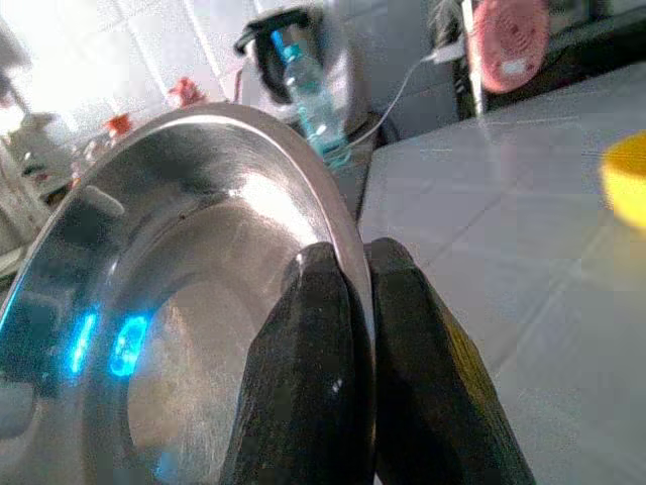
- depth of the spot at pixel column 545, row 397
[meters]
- 0.196 m
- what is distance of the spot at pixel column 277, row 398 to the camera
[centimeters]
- 5.7 cm
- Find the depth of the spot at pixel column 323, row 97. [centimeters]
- 71.1 cm
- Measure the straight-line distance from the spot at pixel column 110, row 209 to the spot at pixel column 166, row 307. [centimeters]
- 4.6 cm
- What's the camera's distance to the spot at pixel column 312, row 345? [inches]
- 2.4 in
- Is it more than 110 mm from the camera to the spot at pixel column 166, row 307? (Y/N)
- Y
